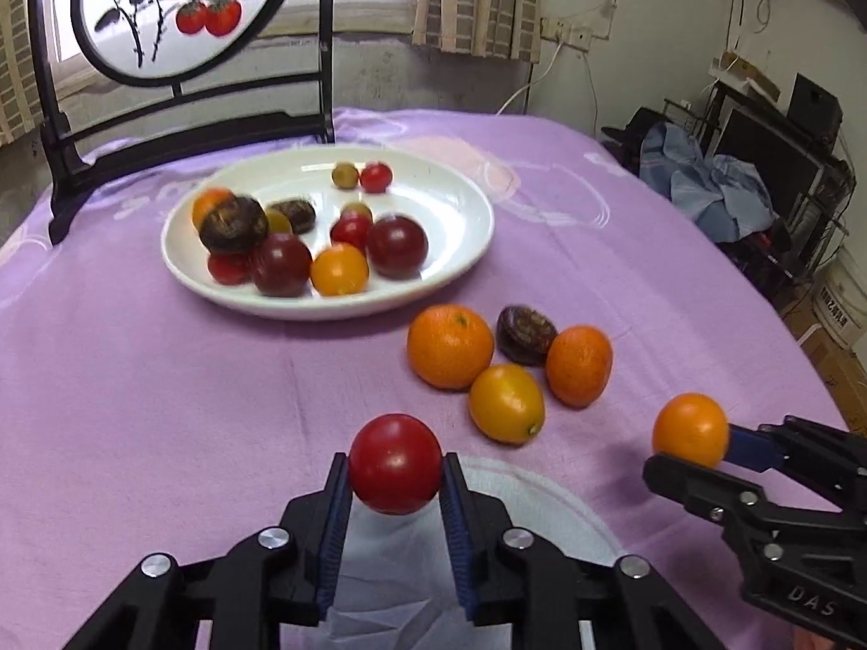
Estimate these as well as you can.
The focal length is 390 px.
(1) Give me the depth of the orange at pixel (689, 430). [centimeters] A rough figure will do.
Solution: 12 cm.
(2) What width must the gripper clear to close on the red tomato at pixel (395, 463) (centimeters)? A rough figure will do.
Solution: 3 cm.
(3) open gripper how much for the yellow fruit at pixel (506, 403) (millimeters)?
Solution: 37 mm.
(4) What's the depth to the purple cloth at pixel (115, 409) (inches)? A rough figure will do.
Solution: 7 in.
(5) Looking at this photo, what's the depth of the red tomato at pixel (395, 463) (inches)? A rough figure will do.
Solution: 4 in.
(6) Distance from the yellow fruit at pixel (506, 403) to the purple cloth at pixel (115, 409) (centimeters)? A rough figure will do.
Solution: 22 cm.
